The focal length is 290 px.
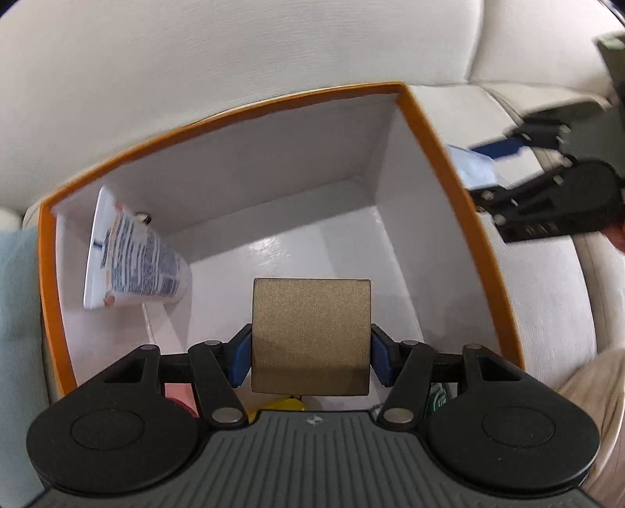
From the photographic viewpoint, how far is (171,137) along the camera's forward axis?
5.36 inches

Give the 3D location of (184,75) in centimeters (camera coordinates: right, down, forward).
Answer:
(-13.5, -20.3, 22.5)

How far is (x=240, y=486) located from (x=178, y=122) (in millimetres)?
358

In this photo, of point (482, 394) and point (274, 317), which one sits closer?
point (482, 394)

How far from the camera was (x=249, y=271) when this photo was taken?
23.8 centimetres

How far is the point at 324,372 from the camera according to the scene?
125 millimetres

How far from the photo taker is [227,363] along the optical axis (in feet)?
0.33

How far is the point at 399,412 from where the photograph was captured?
62 mm

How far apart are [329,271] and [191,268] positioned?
12.1 cm

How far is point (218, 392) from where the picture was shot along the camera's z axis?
0.233ft

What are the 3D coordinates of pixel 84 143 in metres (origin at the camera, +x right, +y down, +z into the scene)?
(-0.257, -0.143, 0.221)

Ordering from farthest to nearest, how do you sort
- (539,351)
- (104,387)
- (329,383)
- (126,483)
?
(539,351) > (329,383) > (104,387) > (126,483)

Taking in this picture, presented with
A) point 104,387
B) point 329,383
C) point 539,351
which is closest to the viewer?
point 104,387

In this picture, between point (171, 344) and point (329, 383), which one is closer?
point (329, 383)

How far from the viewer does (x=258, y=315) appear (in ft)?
0.42

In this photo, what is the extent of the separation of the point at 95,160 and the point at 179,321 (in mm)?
222

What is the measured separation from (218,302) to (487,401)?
0.21 m

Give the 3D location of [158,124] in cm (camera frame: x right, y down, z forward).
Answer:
(-18.3, -17.3, 27.1)

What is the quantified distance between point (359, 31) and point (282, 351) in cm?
30.2

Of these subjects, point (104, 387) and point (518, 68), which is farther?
point (518, 68)

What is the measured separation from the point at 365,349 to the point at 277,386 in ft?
0.14

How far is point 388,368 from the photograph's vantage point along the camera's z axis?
0.10 m

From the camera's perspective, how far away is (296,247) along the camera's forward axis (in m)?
0.24
